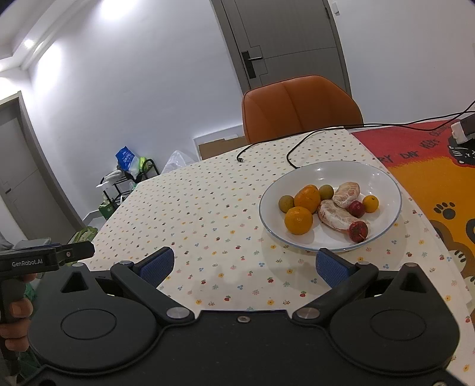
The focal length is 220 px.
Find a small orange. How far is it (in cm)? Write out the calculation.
Location: (299, 220)
Edges: (284, 220), (312, 220)
Apparent span = 312 - 284 = 28 px
Real span ≈ 3.8 cm
Depth = focal length * real span / apparent span = 220 * 3.8 / 28 = 29.9 cm
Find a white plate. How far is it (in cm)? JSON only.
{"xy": [373, 181], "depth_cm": 30.9}
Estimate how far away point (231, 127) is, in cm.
180.2
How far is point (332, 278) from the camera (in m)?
0.105
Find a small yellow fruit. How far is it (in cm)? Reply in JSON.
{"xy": [370, 201], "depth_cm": 27.5}
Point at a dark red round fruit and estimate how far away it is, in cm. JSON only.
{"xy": [358, 229], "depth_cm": 23.5}
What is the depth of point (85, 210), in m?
2.390
